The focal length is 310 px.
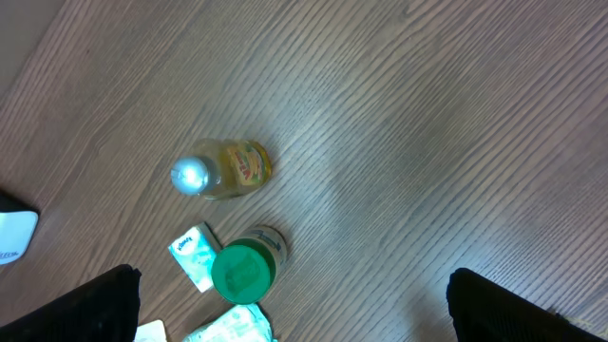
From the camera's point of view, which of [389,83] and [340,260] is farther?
[340,260]

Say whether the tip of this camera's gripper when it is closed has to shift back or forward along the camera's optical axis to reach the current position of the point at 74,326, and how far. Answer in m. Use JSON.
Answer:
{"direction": "back", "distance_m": 0.027}

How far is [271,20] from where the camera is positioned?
0.384m

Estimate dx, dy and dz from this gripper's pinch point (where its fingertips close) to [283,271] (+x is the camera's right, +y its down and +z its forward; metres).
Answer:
(-0.023, 0.099, 0.310)

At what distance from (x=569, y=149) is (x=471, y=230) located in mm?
137

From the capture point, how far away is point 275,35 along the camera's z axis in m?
0.384

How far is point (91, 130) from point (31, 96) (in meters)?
0.111

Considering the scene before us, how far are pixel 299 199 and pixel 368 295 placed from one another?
0.150 meters

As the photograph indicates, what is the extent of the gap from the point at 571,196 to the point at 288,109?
1.113 ft

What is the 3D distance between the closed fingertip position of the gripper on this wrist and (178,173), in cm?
17.5

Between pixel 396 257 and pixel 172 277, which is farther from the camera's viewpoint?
pixel 172 277

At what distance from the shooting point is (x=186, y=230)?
1.387 ft

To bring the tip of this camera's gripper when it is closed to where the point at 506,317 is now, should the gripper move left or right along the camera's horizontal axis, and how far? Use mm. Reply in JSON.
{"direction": "right", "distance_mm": 47}

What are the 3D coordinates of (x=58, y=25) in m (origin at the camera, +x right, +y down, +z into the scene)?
(-0.344, -0.205, 0.433)

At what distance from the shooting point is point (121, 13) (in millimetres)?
416

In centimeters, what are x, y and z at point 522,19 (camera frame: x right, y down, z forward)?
(24.5, -16.7, 33.9)

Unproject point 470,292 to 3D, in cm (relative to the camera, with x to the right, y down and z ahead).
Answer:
(4.6, 3.3, 8.3)

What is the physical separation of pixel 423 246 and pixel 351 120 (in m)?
0.176

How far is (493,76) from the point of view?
13.67 inches

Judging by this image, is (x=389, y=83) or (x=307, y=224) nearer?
(x=389, y=83)

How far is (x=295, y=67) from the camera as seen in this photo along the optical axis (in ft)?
1.256

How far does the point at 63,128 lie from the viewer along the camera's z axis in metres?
0.444

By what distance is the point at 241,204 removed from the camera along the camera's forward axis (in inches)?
16.01

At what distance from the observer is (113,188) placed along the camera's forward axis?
1.433ft

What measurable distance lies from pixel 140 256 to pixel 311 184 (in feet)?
0.880
